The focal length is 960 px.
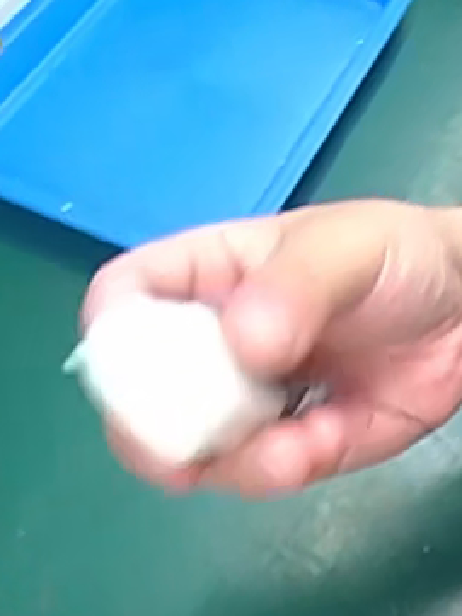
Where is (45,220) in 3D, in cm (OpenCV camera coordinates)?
(-10.2, -4.8, 52.6)

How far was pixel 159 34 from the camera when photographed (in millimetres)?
651

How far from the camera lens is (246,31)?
649 mm

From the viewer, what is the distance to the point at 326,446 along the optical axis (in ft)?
0.760

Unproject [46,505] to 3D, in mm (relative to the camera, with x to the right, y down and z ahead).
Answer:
(-87, 92, 468)

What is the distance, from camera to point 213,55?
2.116 ft

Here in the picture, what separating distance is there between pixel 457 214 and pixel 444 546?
18.7 centimetres

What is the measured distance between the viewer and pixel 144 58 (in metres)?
0.639

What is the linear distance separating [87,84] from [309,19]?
0.524ft

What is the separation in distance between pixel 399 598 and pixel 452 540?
1.43 inches

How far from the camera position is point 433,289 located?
0.922 feet

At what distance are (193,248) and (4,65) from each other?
0.372m

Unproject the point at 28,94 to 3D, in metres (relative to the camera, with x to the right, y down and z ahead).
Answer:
(-0.127, -0.134, 0.595)

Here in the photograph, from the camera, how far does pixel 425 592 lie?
0.439 m

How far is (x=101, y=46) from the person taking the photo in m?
0.635

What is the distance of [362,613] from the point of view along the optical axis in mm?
430
